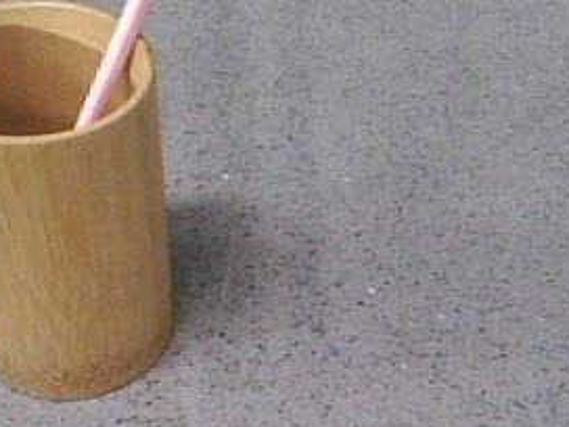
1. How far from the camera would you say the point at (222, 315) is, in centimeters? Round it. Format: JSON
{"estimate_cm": 43}
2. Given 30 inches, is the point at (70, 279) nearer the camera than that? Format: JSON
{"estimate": true}
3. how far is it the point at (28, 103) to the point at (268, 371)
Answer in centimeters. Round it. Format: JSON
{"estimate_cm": 14}
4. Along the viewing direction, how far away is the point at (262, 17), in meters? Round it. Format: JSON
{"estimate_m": 0.60}
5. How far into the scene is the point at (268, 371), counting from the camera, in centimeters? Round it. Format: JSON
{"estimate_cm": 41}
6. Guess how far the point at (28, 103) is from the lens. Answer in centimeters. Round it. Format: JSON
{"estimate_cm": 38}
